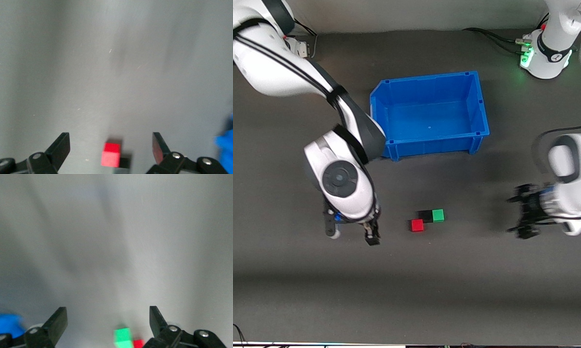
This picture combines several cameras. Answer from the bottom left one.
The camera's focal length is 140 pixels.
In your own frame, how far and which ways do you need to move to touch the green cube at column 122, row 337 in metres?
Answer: 0.022 to the right, 0.138 down and 0.170 forward
